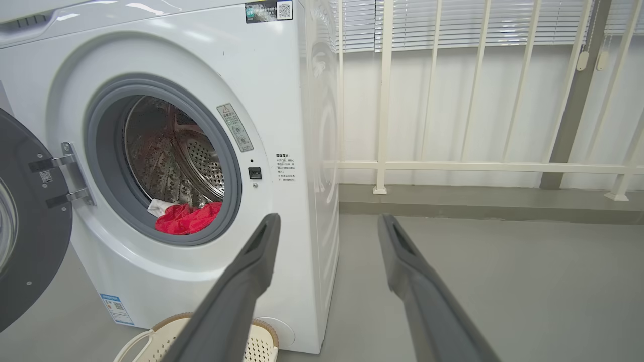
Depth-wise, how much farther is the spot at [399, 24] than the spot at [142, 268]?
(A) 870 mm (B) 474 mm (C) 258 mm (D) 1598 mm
B
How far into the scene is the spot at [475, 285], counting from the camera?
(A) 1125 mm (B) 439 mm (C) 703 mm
C
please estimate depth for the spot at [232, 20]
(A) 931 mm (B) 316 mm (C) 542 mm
B
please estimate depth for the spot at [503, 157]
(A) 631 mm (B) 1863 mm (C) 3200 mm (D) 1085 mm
D
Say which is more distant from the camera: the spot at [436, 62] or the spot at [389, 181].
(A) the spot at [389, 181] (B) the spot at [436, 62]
A
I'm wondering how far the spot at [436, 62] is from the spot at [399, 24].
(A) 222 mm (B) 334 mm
A
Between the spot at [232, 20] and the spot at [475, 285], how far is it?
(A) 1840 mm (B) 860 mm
B
